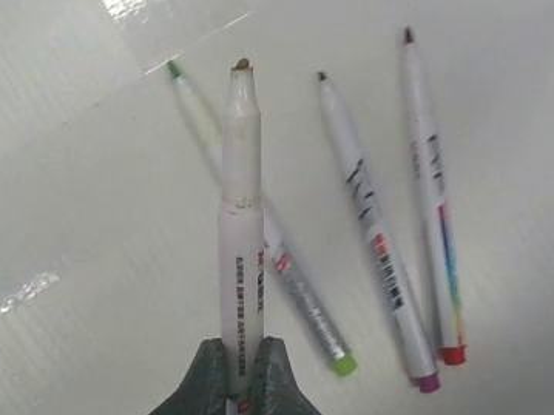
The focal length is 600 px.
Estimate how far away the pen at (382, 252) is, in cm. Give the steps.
Physical size ≈ 13.1 cm
Endpoints: (320, 73), (431, 390)
Apparent size = √((431 - 320)² + (390 - 73)²) = 336 px
Distance from the camera = focal length · physical size / apparent size = 600 · 13.1 / 336 = 23.4 cm
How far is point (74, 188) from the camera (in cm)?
22.0
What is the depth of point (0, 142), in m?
0.22
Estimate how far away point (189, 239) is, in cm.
22.7
